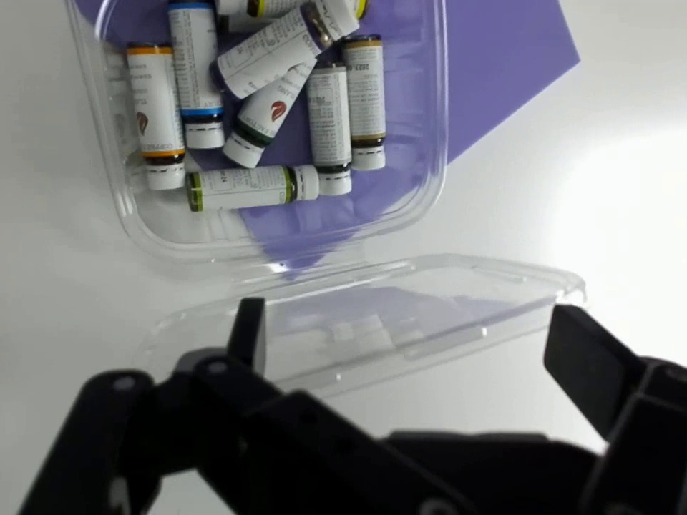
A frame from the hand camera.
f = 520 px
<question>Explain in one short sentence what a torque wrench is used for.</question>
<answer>It tightens bolts or nuts to a set torque.</answer>
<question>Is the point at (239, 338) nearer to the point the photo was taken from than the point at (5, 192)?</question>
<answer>Yep</answer>
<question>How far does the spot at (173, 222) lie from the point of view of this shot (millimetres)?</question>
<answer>322 millimetres</answer>
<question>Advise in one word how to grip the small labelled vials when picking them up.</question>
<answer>Gently</answer>
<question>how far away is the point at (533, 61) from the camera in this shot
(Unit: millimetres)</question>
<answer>373 millimetres</answer>
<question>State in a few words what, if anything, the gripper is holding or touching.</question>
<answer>Possibly a clear plastic lid</answer>
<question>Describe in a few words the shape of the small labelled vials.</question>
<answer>Narrow cylinders with caps</answer>
